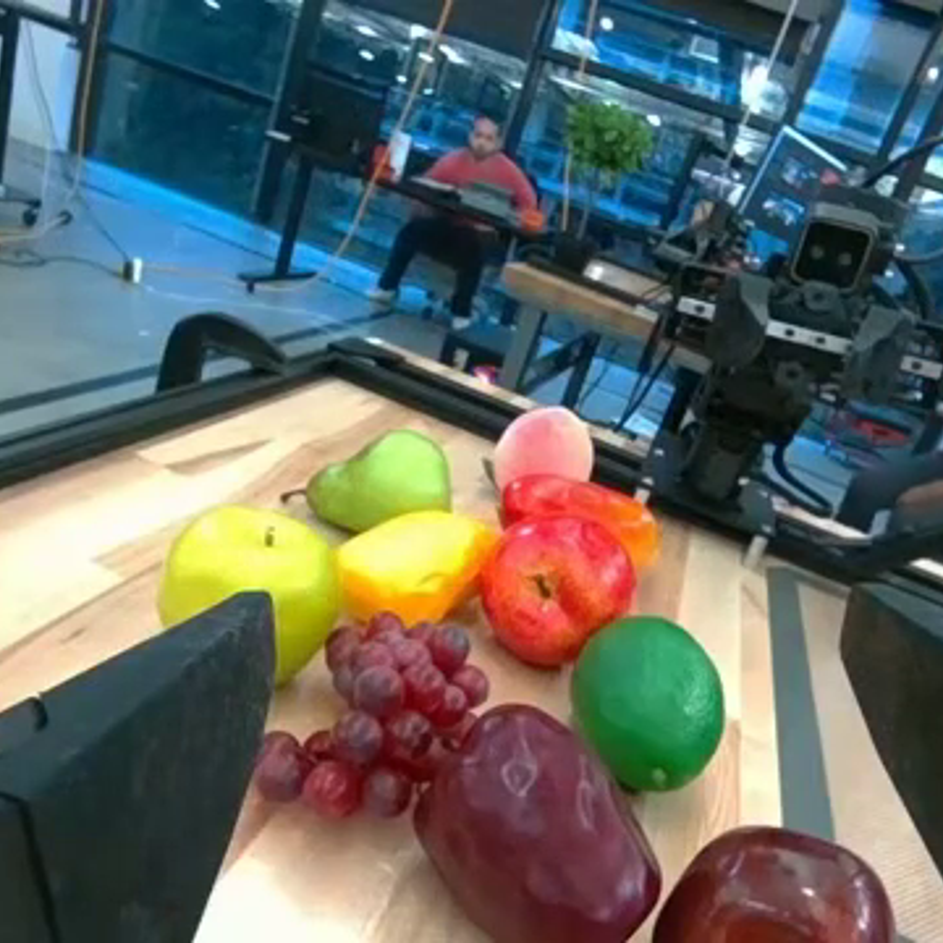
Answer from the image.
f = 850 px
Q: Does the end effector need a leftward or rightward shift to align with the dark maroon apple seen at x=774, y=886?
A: right
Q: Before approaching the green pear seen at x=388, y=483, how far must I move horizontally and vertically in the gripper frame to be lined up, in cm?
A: left: 6.7 centimeters, down: 11.8 centimeters
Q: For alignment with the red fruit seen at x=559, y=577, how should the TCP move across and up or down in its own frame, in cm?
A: right: 2.8 centimeters, down: 13.9 centimeters
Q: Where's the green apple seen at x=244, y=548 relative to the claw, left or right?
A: left
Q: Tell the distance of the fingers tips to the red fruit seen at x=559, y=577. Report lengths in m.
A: 0.328 meters
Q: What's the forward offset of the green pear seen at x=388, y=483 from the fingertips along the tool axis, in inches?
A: 14.8 inches
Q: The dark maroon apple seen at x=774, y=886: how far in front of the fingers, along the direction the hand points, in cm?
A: 10.2 centimeters
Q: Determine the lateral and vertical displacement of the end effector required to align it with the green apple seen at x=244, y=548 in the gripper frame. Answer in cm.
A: left: 10.9 centimeters, down: 9.2 centimeters
